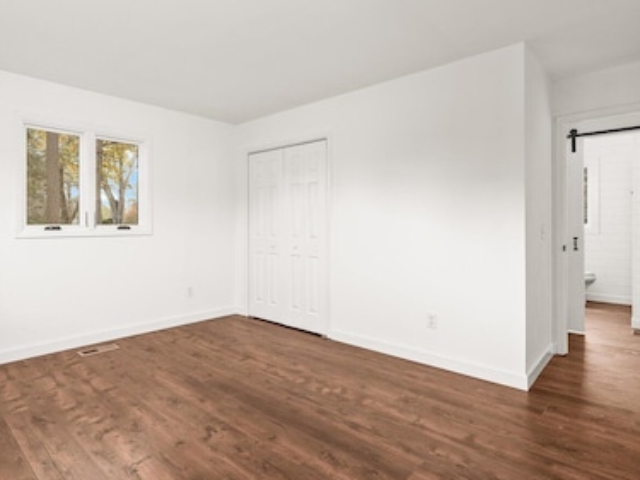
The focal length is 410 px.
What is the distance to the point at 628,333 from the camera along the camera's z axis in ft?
16.2

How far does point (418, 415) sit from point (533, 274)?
1486mm

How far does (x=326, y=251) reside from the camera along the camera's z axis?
14.2 ft

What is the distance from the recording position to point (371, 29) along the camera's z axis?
2786 mm

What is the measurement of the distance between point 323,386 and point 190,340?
164 centimetres

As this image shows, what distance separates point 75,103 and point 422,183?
10.8 ft

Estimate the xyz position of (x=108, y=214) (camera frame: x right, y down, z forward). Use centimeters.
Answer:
(-223, -27, 401)

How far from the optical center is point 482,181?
3362 millimetres

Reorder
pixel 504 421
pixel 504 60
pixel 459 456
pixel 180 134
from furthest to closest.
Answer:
pixel 180 134
pixel 504 60
pixel 504 421
pixel 459 456

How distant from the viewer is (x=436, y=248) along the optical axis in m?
3.61

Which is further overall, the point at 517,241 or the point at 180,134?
the point at 180,134

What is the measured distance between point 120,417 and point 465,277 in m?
2.68

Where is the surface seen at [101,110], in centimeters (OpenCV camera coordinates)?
(-221, -130, 378)

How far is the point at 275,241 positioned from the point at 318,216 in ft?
2.33

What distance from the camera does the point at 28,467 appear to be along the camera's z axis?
1896 mm

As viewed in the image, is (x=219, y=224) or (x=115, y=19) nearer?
(x=115, y=19)

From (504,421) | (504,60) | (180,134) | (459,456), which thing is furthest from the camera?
(180,134)

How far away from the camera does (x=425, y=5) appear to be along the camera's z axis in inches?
98.8

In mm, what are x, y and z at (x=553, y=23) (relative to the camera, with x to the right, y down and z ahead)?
(1492, -1425, 2844)

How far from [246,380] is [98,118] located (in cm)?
287

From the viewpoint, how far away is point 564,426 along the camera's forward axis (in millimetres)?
2697

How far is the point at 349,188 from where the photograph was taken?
413cm
